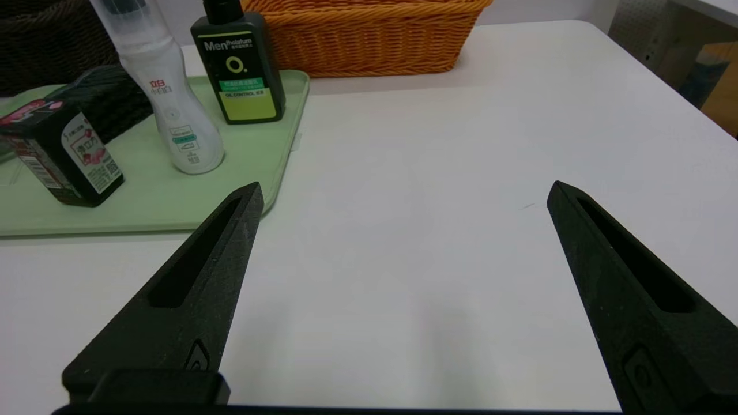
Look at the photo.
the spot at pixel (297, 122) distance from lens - 39 cm
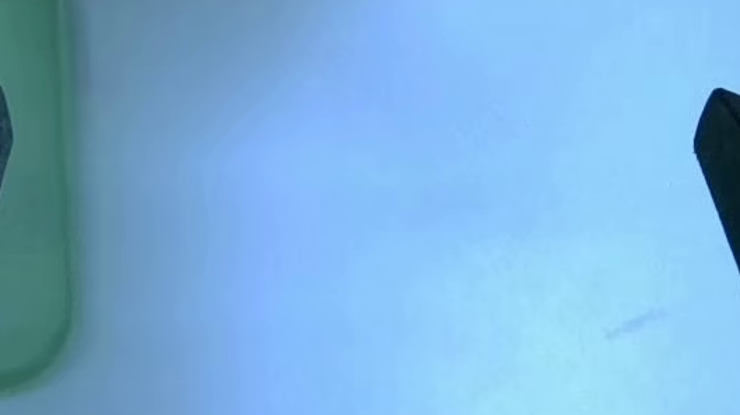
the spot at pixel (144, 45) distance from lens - 32 cm
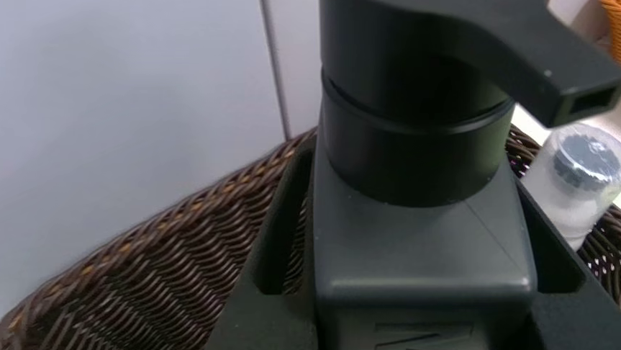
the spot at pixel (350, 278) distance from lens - 10 cm
